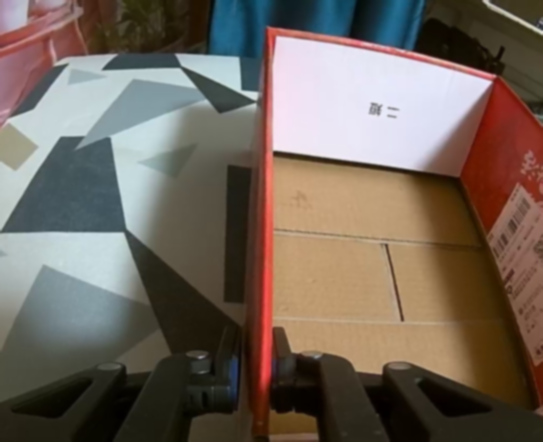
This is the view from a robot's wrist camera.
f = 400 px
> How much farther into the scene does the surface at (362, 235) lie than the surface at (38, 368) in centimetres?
Roughly 11.6 centimetres.
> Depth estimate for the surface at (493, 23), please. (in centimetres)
About 103.5 centimetres from the camera.
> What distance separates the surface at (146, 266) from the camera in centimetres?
Around 27.5 centimetres.
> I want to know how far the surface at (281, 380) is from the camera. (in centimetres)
Depth: 10.0 centimetres.
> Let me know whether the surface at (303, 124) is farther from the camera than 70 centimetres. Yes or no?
No.
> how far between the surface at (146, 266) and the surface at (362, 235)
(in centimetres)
About 17.2 centimetres apart.
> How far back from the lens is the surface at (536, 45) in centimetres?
The camera is 99.7 centimetres from the surface at (536, 45).
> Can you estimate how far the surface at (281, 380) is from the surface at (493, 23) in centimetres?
Approximately 135.4 centimetres.
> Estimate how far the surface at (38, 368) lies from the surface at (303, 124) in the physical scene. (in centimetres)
Roughly 28.8 centimetres in a straight line.
